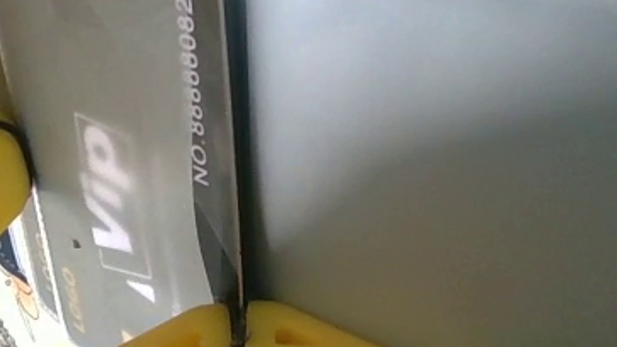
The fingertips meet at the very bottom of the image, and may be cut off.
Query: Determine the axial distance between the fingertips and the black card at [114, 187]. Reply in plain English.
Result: 0.7 in.
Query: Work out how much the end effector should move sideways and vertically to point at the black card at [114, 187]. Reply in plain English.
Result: Shift it 0.7 in left and 0.5 in up.
